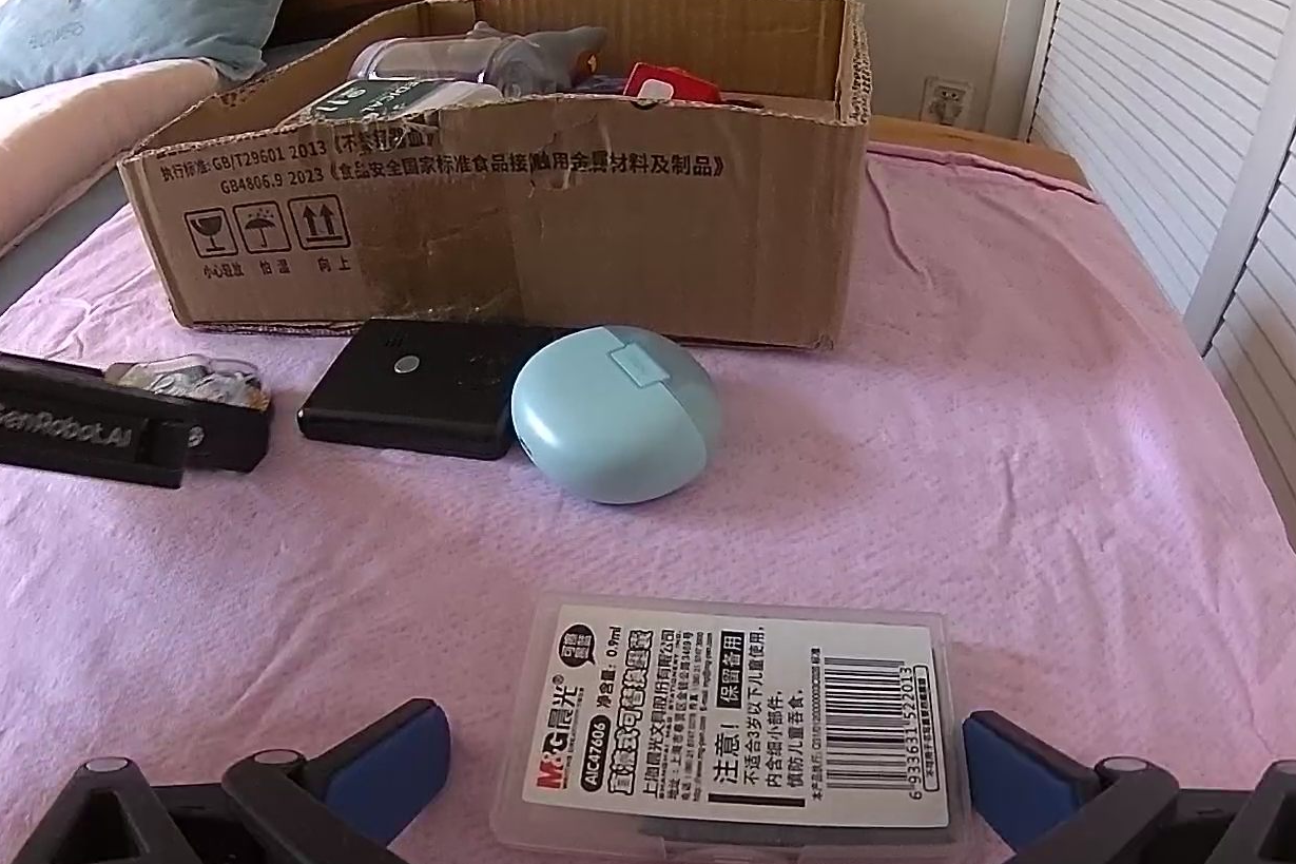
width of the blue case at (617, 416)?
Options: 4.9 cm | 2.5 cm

4.9 cm

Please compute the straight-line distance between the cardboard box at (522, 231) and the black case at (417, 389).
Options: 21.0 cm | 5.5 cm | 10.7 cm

5.5 cm

